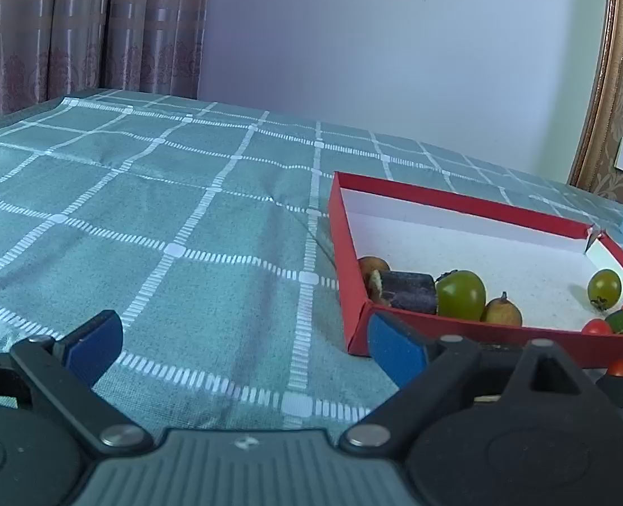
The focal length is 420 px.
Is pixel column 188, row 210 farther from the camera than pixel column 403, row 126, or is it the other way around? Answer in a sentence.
Pixel column 403, row 126 lies farther out.
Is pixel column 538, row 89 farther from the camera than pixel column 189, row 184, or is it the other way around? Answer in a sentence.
Pixel column 538, row 89 lies farther out.
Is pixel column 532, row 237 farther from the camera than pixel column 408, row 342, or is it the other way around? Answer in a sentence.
Pixel column 532, row 237 lies farther out.
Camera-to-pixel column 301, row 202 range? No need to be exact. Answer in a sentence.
Its depth is about 0.36 m.
